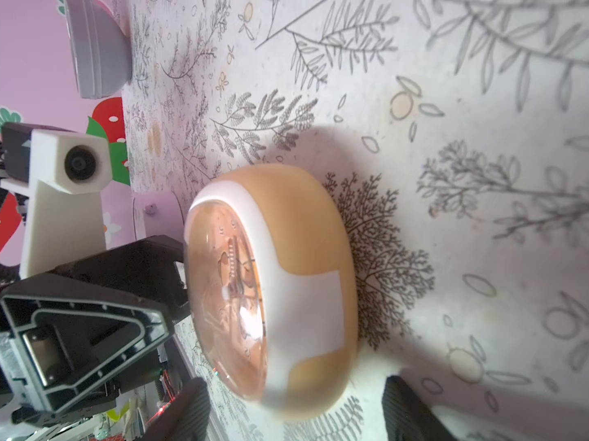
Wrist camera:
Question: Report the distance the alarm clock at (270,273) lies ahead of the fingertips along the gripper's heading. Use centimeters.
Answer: 0.7 centimeters.

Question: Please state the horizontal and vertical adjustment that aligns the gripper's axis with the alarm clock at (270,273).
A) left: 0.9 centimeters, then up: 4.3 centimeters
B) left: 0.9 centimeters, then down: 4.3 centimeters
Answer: A) left: 0.9 centimeters, then up: 4.3 centimeters

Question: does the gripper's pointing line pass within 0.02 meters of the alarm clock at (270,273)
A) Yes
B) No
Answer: B) No

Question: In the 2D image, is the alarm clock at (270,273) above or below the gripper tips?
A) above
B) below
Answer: A) above

